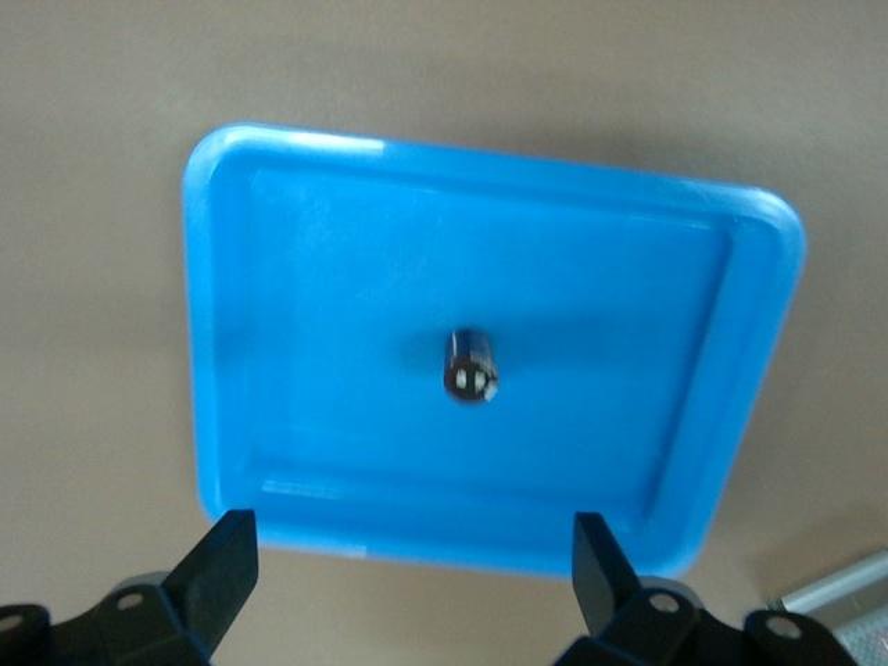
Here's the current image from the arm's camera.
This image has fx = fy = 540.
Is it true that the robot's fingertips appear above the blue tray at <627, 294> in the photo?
No.
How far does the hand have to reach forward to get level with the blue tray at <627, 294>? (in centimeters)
The fingertips would come level with the blue tray at <627, 294> after a forward move of 17.0 centimetres.
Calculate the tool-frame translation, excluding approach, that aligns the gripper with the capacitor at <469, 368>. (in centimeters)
To line the gripper up with the capacitor at <469, 368>, it should move 2.2 centimetres right and 3.5 centimetres up.
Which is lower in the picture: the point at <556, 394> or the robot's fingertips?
In the picture, the robot's fingertips appear lower than the point at <556, 394>.
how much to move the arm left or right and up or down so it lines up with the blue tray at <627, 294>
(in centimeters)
Before approaching the blue tray at <627, 294>, the arm must first move 11.9 centimetres right and 7.5 centimetres up.
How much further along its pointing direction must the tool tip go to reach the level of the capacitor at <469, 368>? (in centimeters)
To be level with the capacitor at <469, 368>, the gripper must still advance 13.1 centimetres.
